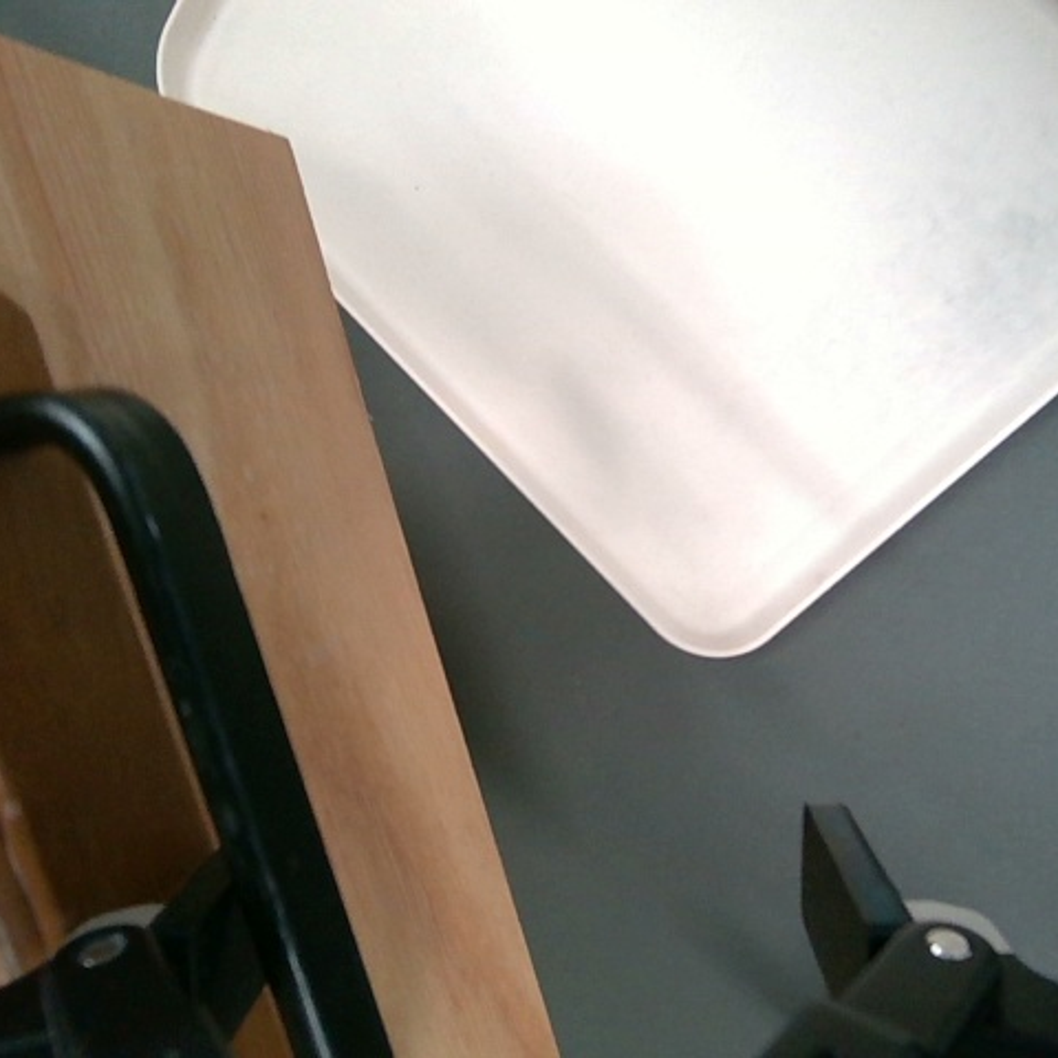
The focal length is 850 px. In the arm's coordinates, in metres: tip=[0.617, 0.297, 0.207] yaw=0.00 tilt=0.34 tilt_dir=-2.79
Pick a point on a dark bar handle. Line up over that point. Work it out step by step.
Dark bar handle: at (212, 728)
Spot straight below the gripper: (738, 534)
Error right in the picture ≈ -0.024 m
Error up in the picture ≈ 0.039 m (measured in the arm's xy plane; from this camera angle, the point appears below the landing spot)
Picture right, in the arm's axes = (cos(yaw), sin(yaw)) = (cos(0.00), sin(0.00)) = (1.000, 0.000)
Picture up, in the arm's axes = (-sin(yaw), cos(yaw)) = (0.000, 1.000)
Move = error right · picture right + error up · picture up = -0.024 · (1.000, 0.000) + 0.039 · (0.000, 1.000) = (-0.024, 0.039) m
Goal = tip + move = (0.617, 0.297) + (-0.024, 0.039) = (0.593, 0.336) m
Length of the move = √((-0.024)² + 0.039²) = 0.046 m
Already lined up (within 0.02 m)? 0.046 ≥ 0.02, so no
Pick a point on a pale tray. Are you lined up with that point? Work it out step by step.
Pale tray: at (761, 289)
Spot straight below the gripper: (738, 534)
Error right in the picture ≈ 0.007 m
Error up in the picture ≈ 0.099 m
Picture right, in the arm's axes = (cos(yaw), sin(yaw)) = (cos(0.00), sin(0.00)) = (1.000, 0.000)
Picture up, in the arm's axes = (-sin(yaw), cos(yaw)) = (0.000, 1.000)
Move = error right · picture right + error up · picture up = 0.007 · (1.000, 0.000) + 0.099 · (0.000, 1.000) = (0.007, 0.099) m
Goal = tip + move = (0.617, 0.297) + (0.007, 0.099) = (0.624, 0.396) m
Length of the move = √(0.007² + 0.099²) = 0.099 m
Lined up (within 0.02 m)? 0.099 ≥ 0.02, so no
